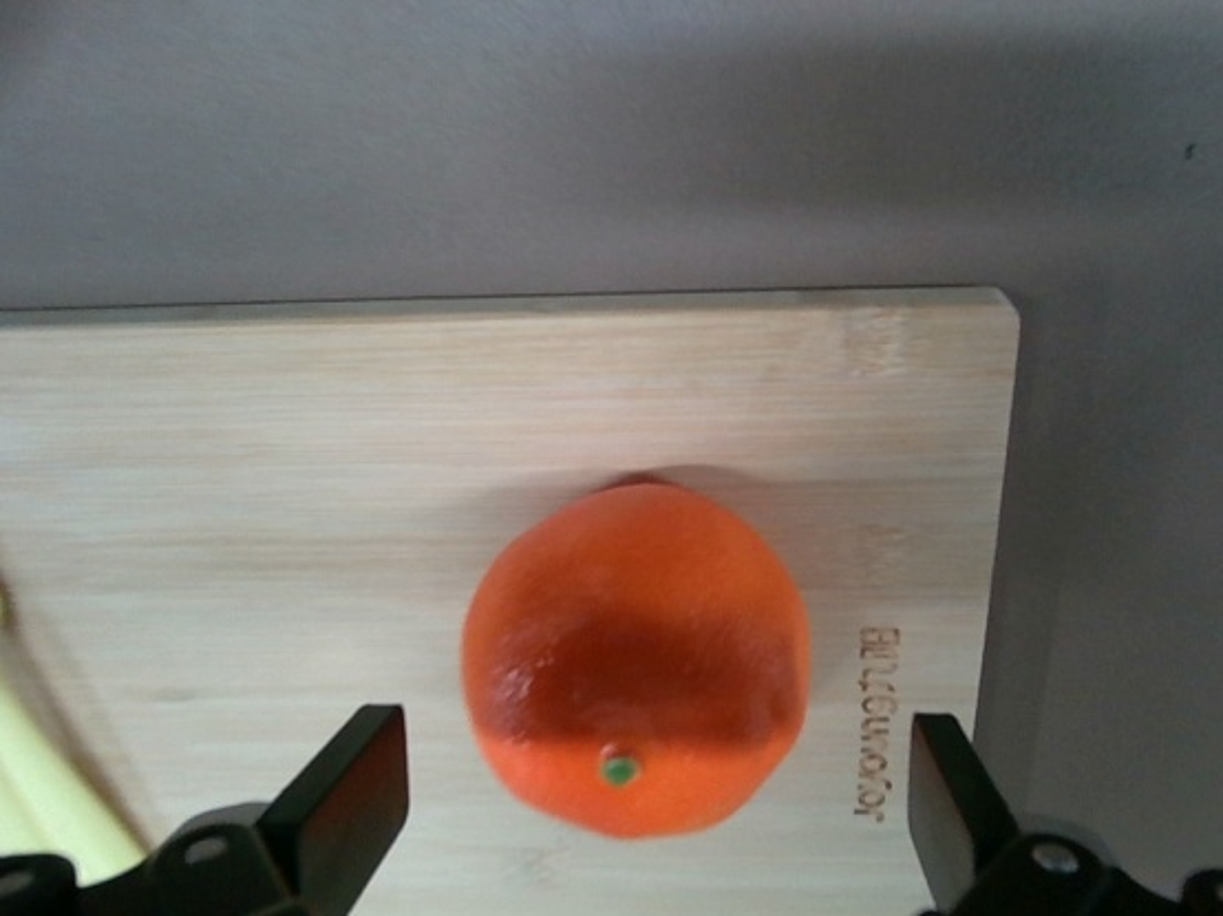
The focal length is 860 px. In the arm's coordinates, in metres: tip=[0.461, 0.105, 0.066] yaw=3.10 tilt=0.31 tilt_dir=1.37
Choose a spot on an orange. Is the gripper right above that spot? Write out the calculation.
Orange: at (634, 641)
Spot straight below the gripper: (660, 754)
Gap right in the picture ≈ -0.005 m
Gap up in the picture ≈ 0.023 m
Picture right, in the arm's axes = (cos(yaw), sin(yaw)) = (cos(3.10), sin(3.10)) = (-0.999, 0.042)
Picture up, in the arm's axes = (-sin(yaw), cos(yaw)) = (-0.042, -0.999)
Move = gap right * picture right + gap up * picture up = -0.005 * (-0.999, 0.042) + 0.023 * (-0.042, -0.999) = (0.004, -0.023) m
New position = tip + move = (0.461, 0.105) + (0.004, -0.023) = (0.465, 0.082) m
Distance to move = sqrt(0.004^2 + (-0.023)^2) = 0.023 m
Lined up (within 0.02 m)? 0.023 >= 0.02, so no
